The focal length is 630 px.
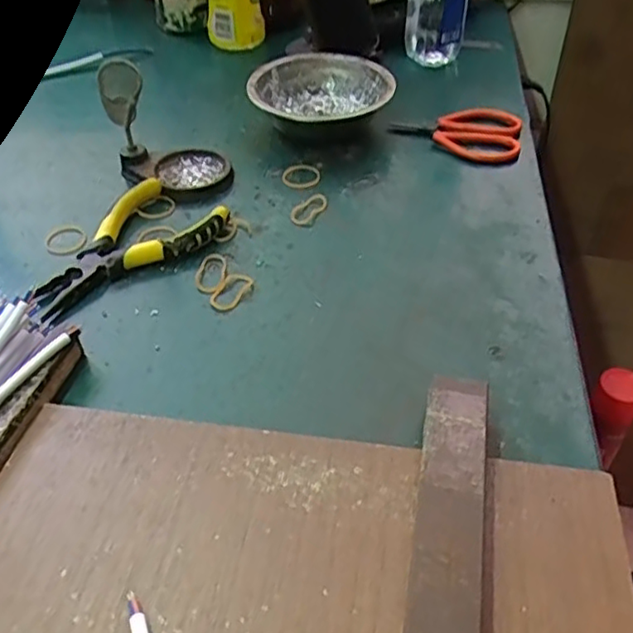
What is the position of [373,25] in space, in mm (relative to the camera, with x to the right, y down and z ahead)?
(58, -298, 646)

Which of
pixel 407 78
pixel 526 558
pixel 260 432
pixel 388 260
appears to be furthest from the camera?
pixel 407 78

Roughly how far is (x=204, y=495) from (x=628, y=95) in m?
0.625

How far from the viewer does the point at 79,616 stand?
0.873ft

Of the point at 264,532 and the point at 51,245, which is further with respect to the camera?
the point at 51,245

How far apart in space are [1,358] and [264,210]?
21.8cm

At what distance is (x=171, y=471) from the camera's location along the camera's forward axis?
1.040 ft

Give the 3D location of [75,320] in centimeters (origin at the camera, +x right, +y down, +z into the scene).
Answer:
(-15.6, 0.2, 41.0)

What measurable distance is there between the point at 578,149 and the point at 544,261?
1.328 ft

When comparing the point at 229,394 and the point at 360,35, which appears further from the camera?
the point at 360,35

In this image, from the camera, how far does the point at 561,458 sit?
326 mm

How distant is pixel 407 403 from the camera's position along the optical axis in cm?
35.5

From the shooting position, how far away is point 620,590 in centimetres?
27.2

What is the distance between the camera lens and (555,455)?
1.075ft

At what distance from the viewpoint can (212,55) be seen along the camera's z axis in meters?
0.699

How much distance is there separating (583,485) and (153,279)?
291mm

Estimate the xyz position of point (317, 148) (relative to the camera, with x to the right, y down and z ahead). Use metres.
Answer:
(0.001, -0.141, 0.531)

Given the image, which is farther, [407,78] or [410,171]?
[407,78]

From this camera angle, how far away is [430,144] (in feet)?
1.758

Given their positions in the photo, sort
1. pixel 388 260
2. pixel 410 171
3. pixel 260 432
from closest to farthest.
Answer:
pixel 260 432 < pixel 388 260 < pixel 410 171

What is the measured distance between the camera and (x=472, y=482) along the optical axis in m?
0.291

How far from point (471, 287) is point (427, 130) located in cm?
19.1

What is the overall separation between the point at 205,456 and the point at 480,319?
0.189 metres
